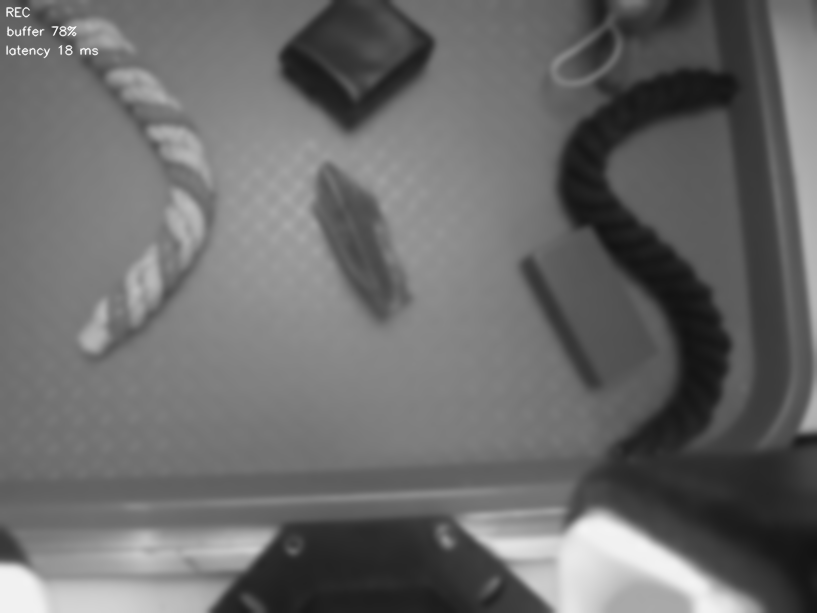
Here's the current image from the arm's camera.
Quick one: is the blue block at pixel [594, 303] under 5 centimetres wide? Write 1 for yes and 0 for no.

1

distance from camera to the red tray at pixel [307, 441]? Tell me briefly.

28.6 centimetres or so.

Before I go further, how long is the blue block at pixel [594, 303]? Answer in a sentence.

I make the blue block at pixel [594, 303] about 6.3 centimetres.

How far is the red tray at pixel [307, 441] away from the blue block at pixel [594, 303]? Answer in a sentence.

My estimate is 13.0 centimetres.

